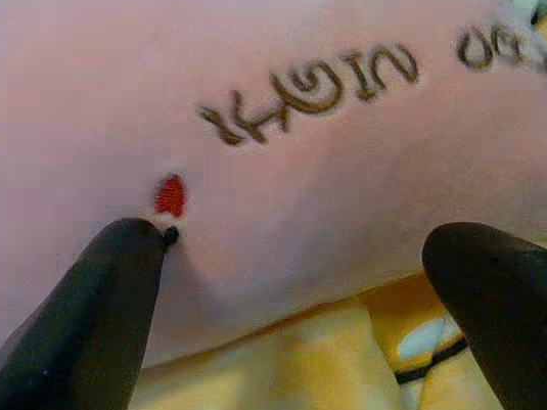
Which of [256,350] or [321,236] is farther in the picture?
[256,350]

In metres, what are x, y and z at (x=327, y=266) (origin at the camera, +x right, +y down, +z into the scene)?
(0.015, 0.017, 0.118)

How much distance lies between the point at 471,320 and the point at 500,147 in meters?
0.056

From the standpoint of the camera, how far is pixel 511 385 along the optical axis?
0.250 feet

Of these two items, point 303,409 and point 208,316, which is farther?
point 303,409

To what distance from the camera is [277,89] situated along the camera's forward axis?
0.327 feet

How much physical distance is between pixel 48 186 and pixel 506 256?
0.096m

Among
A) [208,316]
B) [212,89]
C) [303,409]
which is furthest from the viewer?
[303,409]

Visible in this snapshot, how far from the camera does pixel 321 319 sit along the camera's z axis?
167 mm

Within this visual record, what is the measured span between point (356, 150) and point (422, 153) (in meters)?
0.020

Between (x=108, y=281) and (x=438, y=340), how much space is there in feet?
0.560

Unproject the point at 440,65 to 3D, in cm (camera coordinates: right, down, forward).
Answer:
(4.4, -3.7, 11.1)

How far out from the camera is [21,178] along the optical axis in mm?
92

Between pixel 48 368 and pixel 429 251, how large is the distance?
8.1cm

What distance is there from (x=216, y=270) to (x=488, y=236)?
62 mm

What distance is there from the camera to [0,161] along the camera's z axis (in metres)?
0.091

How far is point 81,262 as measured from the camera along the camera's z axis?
0.245 ft

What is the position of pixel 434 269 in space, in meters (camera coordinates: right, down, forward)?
(0.039, 0.015, 0.101)

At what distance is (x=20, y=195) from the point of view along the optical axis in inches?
3.65

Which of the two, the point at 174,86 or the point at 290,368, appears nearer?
the point at 174,86

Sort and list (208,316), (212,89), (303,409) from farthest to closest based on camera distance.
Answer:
(303,409), (208,316), (212,89)

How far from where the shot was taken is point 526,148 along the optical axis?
123mm

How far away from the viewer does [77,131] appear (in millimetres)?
93
